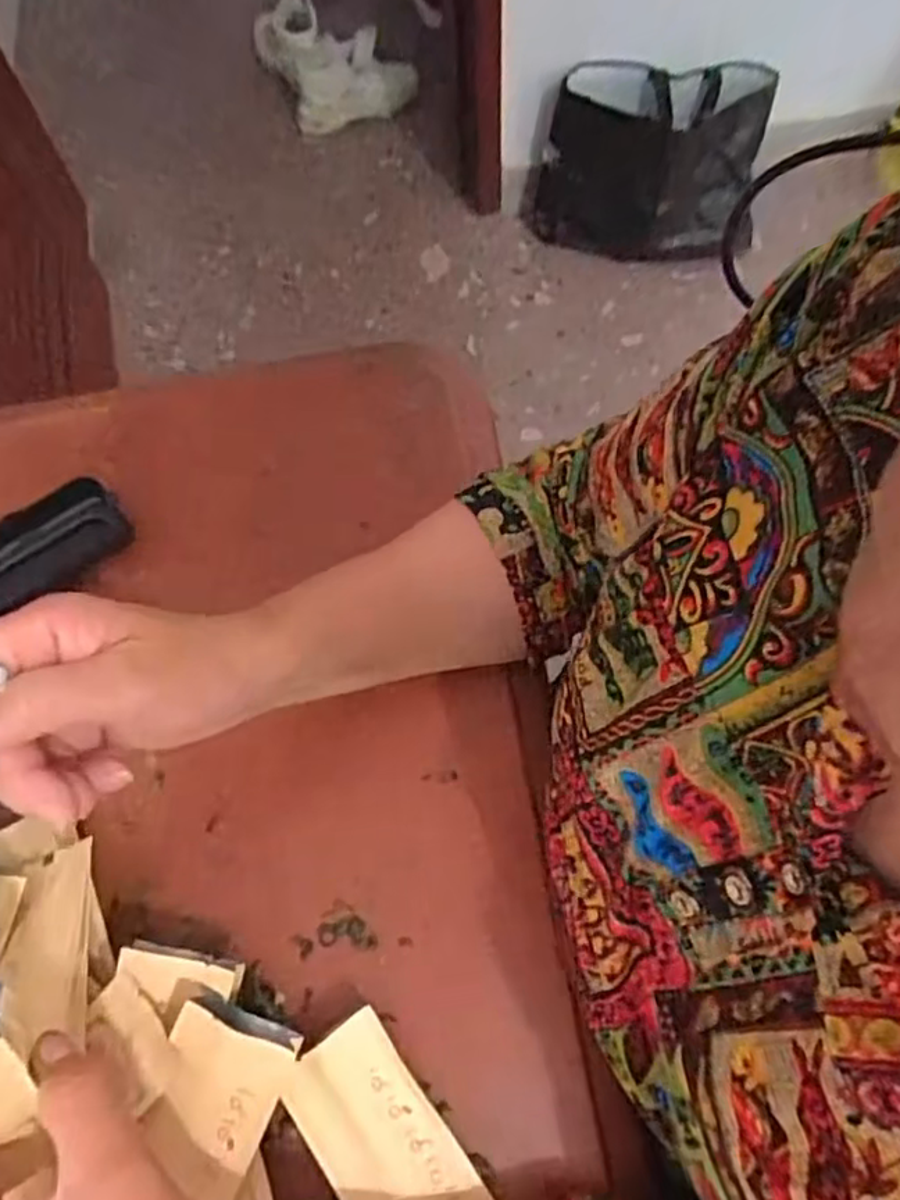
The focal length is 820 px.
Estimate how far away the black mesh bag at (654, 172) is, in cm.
131.1
